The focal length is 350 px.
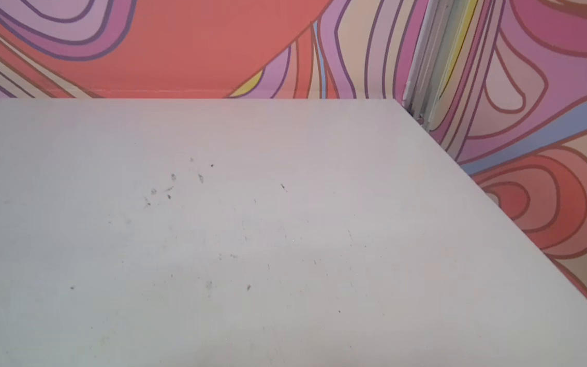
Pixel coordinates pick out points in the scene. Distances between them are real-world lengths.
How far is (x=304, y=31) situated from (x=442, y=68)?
192 millimetres

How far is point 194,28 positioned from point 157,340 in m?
0.346

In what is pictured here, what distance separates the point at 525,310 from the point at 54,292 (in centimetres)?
31.3

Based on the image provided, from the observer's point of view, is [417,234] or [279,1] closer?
[417,234]

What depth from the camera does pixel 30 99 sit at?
0.414 m

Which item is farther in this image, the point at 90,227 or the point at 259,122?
the point at 259,122

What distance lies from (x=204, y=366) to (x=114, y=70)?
14.46 inches

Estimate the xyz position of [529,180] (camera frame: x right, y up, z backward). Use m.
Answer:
(0.244, 0.003, -0.339)

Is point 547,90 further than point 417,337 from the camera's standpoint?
Yes

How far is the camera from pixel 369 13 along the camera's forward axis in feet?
1.510

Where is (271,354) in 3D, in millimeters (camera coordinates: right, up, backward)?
(-12, -92, -197)

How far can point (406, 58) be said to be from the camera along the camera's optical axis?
50.0 cm

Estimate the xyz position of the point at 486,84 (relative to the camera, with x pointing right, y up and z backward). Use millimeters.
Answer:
(227, 107, -396)

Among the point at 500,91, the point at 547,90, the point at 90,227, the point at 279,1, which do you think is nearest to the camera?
the point at 90,227

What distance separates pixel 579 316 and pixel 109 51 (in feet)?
1.691

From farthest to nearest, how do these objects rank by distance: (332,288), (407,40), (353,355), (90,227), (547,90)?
(407,40), (547,90), (90,227), (332,288), (353,355)

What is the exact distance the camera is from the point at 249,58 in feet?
1.524

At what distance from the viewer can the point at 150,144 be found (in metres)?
0.363

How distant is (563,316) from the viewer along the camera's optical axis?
22.7 centimetres

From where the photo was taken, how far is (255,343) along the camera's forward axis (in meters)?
0.202

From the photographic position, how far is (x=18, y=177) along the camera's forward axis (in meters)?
0.308

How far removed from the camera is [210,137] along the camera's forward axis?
38.4cm
